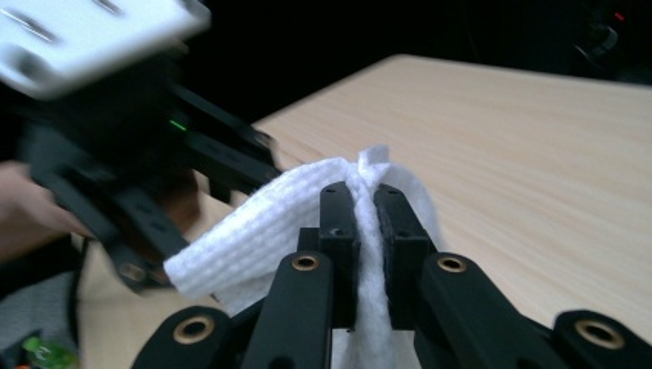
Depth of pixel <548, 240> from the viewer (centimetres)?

24.6 centimetres.

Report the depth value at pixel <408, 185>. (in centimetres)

13.6 centimetres.

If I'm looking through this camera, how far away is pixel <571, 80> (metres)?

0.427 metres.

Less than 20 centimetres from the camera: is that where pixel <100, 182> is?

Yes.

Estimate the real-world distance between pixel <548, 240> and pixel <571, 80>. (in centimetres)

29.6 centimetres.

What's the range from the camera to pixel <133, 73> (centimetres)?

11.9 centimetres.

